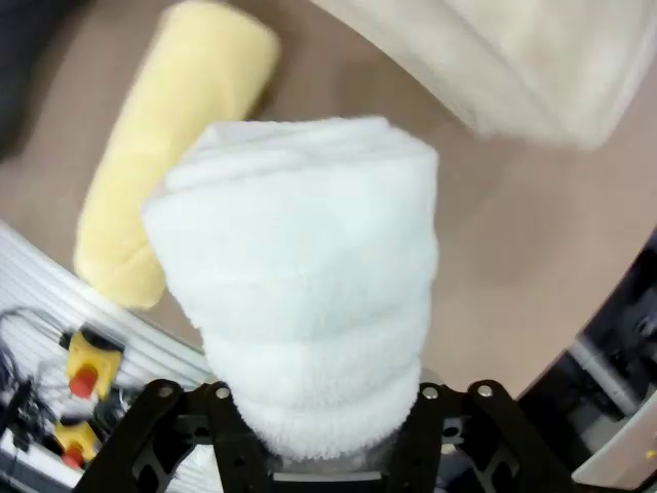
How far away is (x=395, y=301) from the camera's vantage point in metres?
0.091

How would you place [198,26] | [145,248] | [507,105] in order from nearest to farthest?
[198,26]
[507,105]
[145,248]

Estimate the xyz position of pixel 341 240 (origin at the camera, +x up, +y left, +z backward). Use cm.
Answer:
(0.3, -0.2, -7.8)

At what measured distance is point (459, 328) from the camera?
1.187ft

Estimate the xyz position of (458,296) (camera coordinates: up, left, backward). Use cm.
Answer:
(-4.0, -12.4, -34.6)

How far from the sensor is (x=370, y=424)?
0.310ft

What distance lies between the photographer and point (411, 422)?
0.100 metres

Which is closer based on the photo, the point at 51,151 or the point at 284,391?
the point at 284,391

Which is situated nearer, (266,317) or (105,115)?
(266,317)

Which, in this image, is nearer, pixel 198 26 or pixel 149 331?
pixel 198 26

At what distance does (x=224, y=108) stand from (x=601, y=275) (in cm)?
43.3

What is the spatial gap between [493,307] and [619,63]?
26.1 cm

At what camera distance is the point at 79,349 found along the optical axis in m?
0.427

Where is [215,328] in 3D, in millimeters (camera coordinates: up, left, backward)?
(-18, 28, -87)

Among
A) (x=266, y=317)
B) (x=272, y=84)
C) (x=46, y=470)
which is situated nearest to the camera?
(x=266, y=317)

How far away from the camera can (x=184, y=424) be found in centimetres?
9.9

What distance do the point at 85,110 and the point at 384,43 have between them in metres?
0.236

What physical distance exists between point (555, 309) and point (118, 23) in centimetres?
50.9

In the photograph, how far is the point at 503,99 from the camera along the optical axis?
0.194m

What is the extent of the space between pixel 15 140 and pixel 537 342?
579 millimetres

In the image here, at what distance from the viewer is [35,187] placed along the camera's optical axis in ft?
0.833

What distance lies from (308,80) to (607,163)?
0.311 meters

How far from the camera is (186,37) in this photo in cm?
17.4
